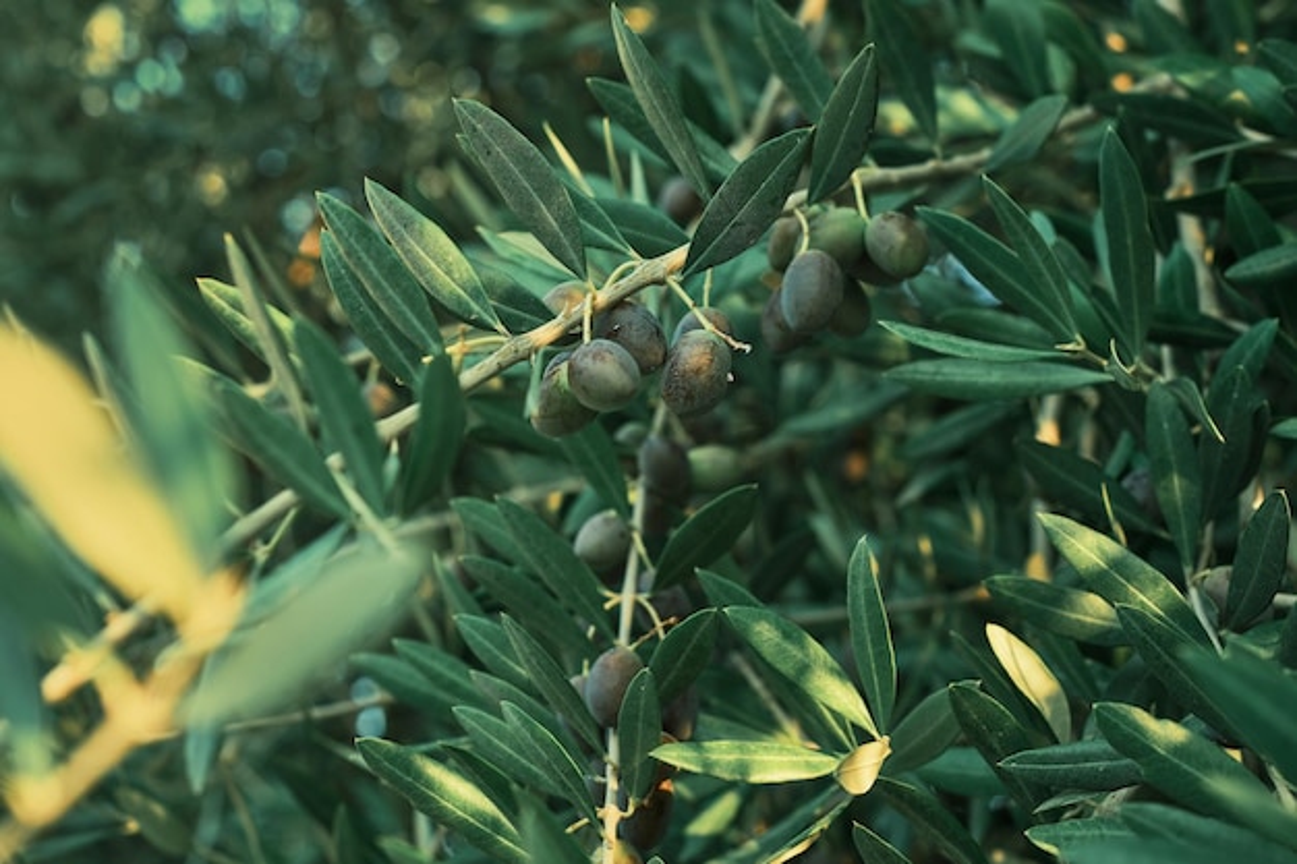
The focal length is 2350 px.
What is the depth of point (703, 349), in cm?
52.1
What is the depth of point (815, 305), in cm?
55.7
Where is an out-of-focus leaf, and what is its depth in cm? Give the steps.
Pixel: (303, 632)
Edge pixels: (185, 722), (421, 548)
Apparent size = sqrt((421 - 185)^2 + (722 - 548)^2) = 293 px
Physical size: about 5.1 cm
Depth = focal length * physical size / apparent size = 2350 * 5.1 / 293 = 40.9 cm
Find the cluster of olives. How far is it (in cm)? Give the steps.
Pixel: (630, 363)
Edge pixels: (541, 378), (728, 349)
Apparent size = sqrt((728 - 541)^2 + (378 - 349)^2) = 189 px
Physical size: about 4.2 cm
Depth = focal length * physical size / apparent size = 2350 * 4.2 / 189 = 52.2 cm
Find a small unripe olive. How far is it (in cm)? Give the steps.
Pixel: (697, 373)
Edge pixels: (680, 415), (709, 334)
Apparent size = sqrt((709 - 680)^2 + (415 - 334)^2) = 86 px
Physical size: about 1.9 cm
Depth = focal length * physical size / apparent size = 2350 * 1.9 / 86 = 51.9 cm
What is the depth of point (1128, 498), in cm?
59.9
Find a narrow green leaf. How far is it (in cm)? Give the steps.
Pixel: (1126, 239)
Edge pixels: (1111, 129), (1138, 355)
Apparent size = sqrt((1138 - 1111)^2 + (355 - 129)^2) = 228 px
Physical size: about 5.6 cm
Depth = focal length * physical size / apparent size = 2350 * 5.6 / 228 = 57.7 cm
